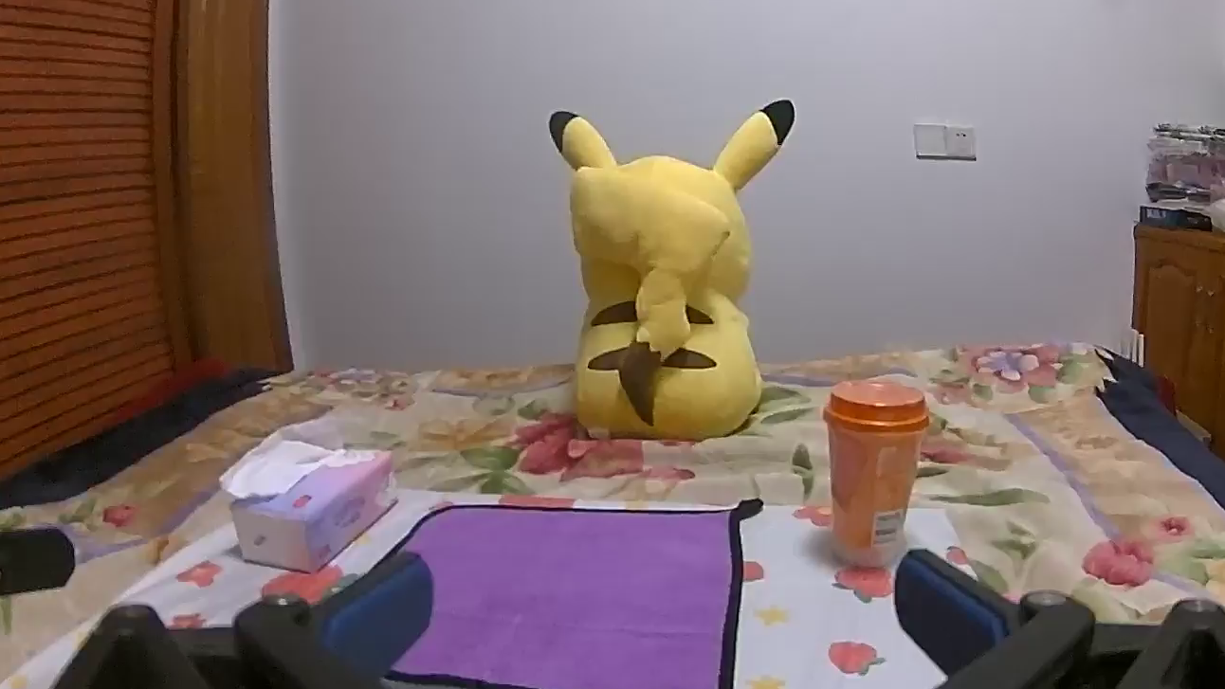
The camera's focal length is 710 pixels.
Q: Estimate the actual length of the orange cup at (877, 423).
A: 0.144 m
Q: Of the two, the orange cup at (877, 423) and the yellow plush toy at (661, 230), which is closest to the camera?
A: The orange cup
